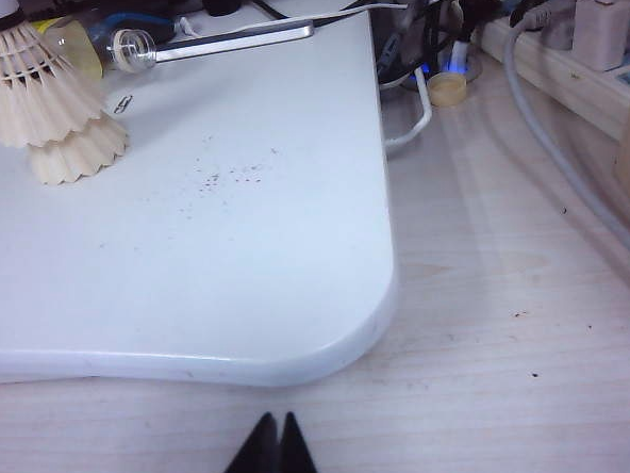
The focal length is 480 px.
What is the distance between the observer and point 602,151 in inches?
12.35

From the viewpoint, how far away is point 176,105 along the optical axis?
1.182 ft

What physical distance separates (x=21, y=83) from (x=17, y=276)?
0.109 meters

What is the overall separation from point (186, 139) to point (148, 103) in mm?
78

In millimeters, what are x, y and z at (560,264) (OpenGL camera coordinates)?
(131, -15, -256)

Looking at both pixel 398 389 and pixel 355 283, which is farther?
pixel 398 389

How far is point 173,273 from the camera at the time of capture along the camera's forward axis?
0.227m

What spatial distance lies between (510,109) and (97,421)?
1.136 ft

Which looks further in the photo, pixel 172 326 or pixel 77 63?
pixel 77 63

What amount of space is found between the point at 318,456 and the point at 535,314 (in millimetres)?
124

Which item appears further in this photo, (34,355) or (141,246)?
(141,246)

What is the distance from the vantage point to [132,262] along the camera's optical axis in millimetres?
239

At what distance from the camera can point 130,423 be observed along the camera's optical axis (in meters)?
0.242

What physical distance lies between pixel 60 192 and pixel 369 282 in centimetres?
21.2

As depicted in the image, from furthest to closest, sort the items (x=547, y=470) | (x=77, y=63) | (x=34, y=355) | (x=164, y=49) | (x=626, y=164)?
(x=164, y=49), (x=77, y=63), (x=626, y=164), (x=34, y=355), (x=547, y=470)

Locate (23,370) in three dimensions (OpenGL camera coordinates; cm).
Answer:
(-12.7, -5.8, -21.6)

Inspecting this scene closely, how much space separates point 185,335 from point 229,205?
81 millimetres

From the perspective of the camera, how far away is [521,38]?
38.2 cm

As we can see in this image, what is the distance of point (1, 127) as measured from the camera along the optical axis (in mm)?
288

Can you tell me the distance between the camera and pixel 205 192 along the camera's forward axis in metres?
0.271

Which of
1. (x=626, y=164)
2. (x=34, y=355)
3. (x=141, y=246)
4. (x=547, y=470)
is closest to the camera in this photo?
(x=547, y=470)

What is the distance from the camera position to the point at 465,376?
222 mm

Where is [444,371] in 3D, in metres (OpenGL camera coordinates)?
(0.060, -0.063, -0.226)
